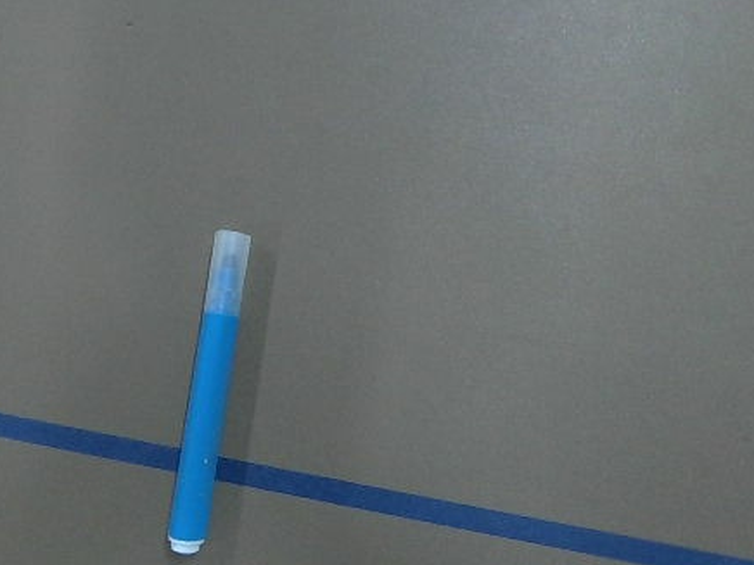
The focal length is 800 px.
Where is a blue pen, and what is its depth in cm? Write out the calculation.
Position in the image: (213, 363)
Endpoints: (184, 554), (234, 231)
Apparent size = √((234 - 184)² + (554 - 231)²) = 327 px
Actual size ≈ 13.4 cm
Distance from the camera = focal length × actual size / apparent size = 800 × 13.4 / 327 = 32.8 cm
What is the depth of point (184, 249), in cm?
35.1
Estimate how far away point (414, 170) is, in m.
0.349
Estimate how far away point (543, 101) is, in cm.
34.8
